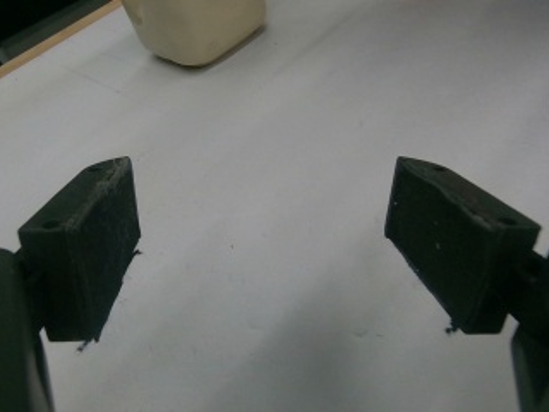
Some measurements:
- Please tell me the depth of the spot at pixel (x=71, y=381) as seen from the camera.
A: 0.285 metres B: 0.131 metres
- B
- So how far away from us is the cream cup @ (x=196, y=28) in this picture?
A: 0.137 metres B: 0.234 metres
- B
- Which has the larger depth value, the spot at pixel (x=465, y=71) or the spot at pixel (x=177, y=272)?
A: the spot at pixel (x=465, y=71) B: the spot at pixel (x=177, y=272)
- A
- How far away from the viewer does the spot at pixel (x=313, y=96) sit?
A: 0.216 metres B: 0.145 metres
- A
